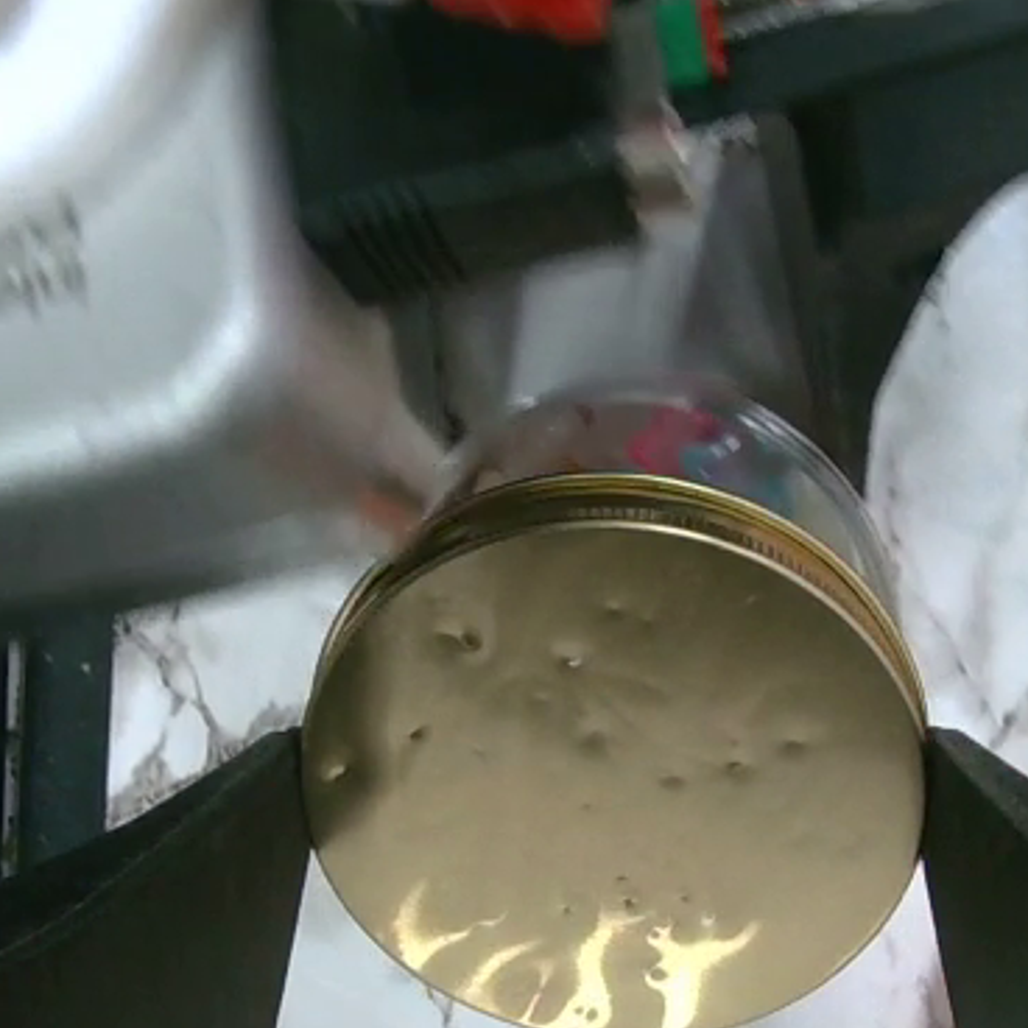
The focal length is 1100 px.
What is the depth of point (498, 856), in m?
0.146
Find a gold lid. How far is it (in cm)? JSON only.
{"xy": [615, 722], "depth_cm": 13.7}
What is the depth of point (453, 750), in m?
0.139
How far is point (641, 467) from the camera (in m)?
0.135
